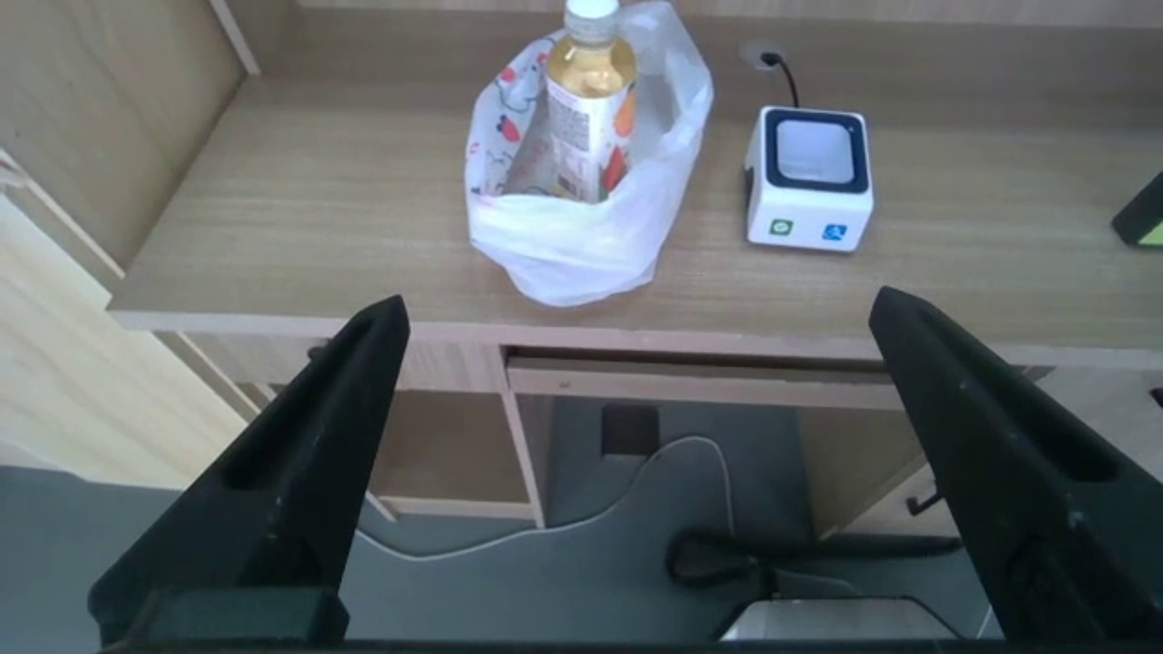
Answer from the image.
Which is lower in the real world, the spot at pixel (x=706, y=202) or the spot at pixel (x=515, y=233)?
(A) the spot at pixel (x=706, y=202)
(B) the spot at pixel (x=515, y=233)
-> (A) the spot at pixel (x=706, y=202)
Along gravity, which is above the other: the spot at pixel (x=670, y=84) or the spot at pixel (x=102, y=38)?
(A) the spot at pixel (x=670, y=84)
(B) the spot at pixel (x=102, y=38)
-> (B) the spot at pixel (x=102, y=38)
